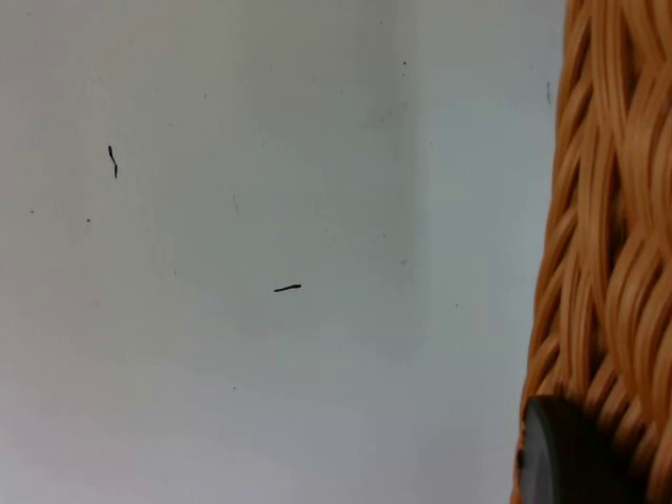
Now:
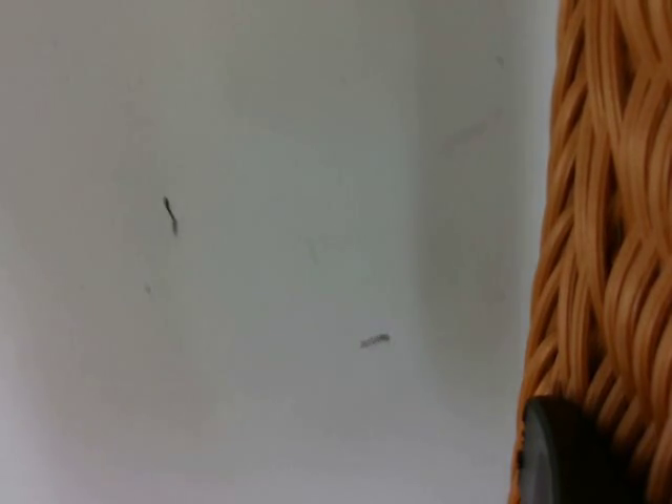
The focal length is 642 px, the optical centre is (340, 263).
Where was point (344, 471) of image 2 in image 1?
[257, 404]
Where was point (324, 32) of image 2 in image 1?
[250, 22]
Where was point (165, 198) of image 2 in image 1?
[109, 146]
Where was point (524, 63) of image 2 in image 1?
[419, 65]
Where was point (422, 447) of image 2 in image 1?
[327, 389]
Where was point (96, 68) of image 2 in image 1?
[58, 35]
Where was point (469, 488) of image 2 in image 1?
[369, 432]
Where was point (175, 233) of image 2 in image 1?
[115, 178]
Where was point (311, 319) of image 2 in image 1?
[231, 264]
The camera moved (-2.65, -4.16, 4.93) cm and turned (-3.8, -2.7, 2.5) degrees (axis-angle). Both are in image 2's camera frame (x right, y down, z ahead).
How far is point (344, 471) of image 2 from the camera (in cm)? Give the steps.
Same point in image 1: (257, 404)
Lens distortion: small
Without the rotation = (257, 404) rotated by (3.8, 2.7, -2.5) degrees = (294, 362)
Shift in y = 362 - 471 = -109 px
Pixels from centre = 362 - 263 = 99 px
Depth = (focal length × move down - pixels from centre × move ahead) / shift = (642 × (-4.16) - 99 × 4.93) / (-109) = (-2670.72 - 488.07) / (-109) = -3158.79 / (-109) = 29.0 cm
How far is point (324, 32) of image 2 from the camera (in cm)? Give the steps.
Same point in image 1: (250, 22)
Lens distortion: small
Without the rotation = (250, 22) rotated by (3.8, 2.7, -2.5) degrees = (267, -23)
Shift in x = 267 - 324 = -57 px
Pixels from centre = 267 - 340 = -73 px
Depth = (focal length × move right - pixels from centre × move ahead) / shift = (642 × (-2.65) - (-73) × 4.93) / (-57) = (-1701.3 - (-359.89)) / (-57) = -1341.41 / (-57) = 23.5 cm
